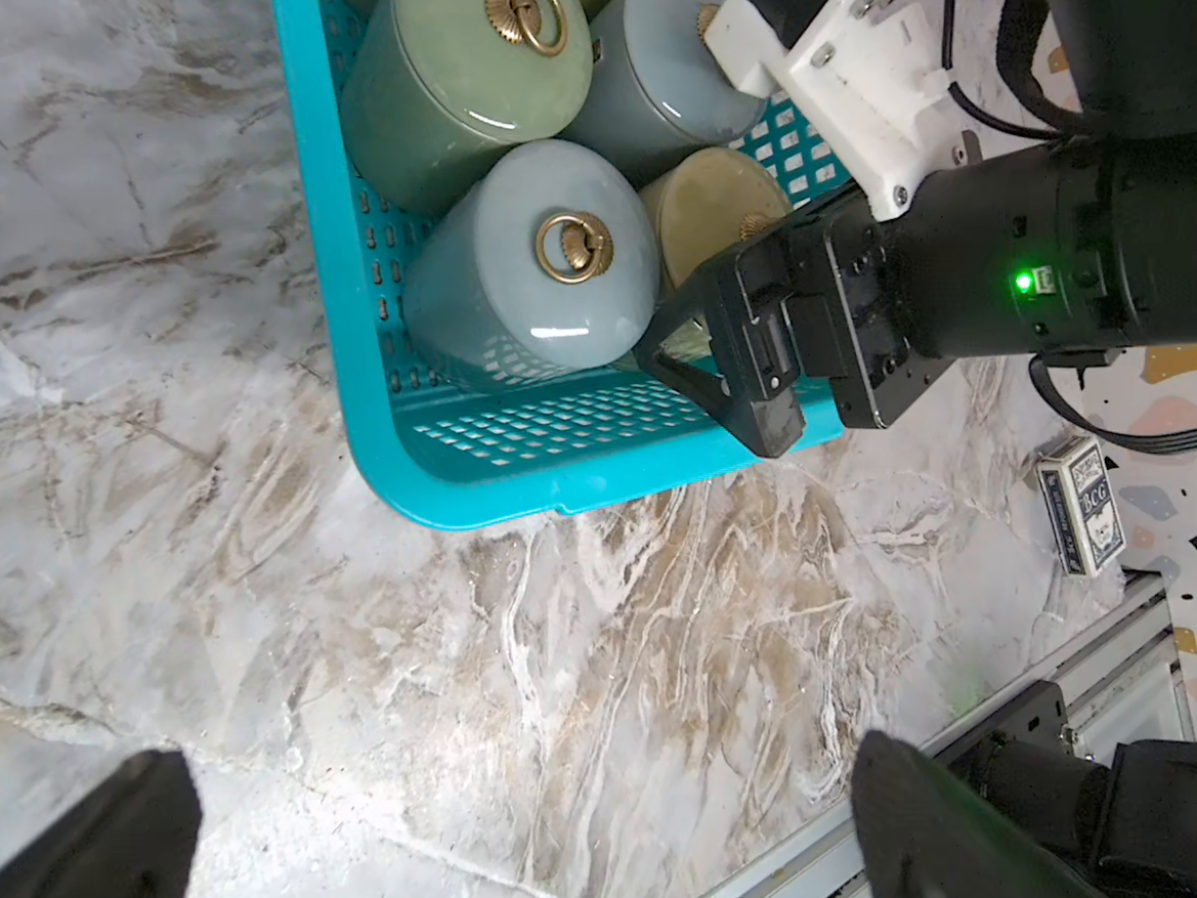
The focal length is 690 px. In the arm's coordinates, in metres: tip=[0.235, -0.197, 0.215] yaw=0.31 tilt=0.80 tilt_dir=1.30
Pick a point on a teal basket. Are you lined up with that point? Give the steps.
Teal basket: at (581, 443)
Where the gripper would land if it went straight down: (269, 608)
Error right in the picture ≈ 0.086 m
Error up in the picture ≈ 0.055 m
Picture right, in the arm's axes = (cos(yaw), sin(yaw)) = (cos(0.31), sin(0.31)) = (0.952, 0.305)
Picture up, in the arm's axes = (-sin(yaw), cos(yaw)) = (-0.305, 0.952)
Move = error right * picture right + error up * picture up = 0.086 * (0.952, 0.305) + 0.055 * (-0.305, 0.952) = (0.065, 0.079) m
Target = tip + move = (0.235, -0.197) + (0.065, 0.079) = (0.300, -0.118) m
Length of the move = sqrt(0.065^2 + 0.079^2) = 0.102 m
Lined up (within 0.02 m)? 0.102 >= 0.02, so no
